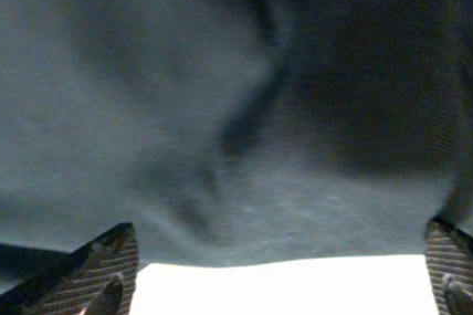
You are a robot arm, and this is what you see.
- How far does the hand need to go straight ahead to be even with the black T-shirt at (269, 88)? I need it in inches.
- 0.8in.
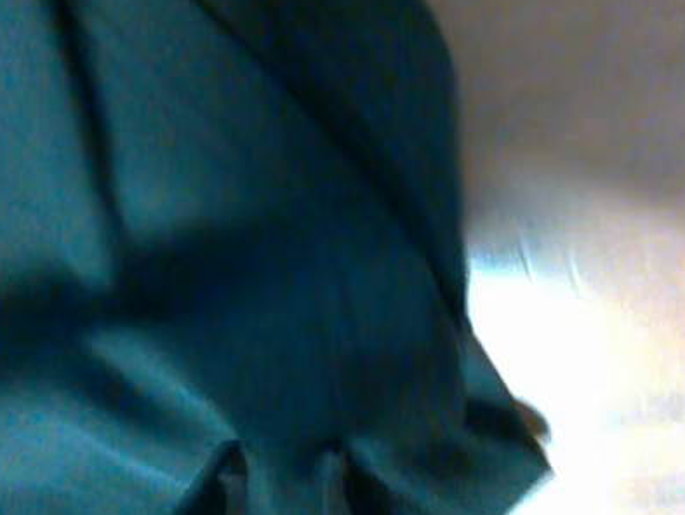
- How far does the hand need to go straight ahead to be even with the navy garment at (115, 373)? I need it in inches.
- 1.5in.
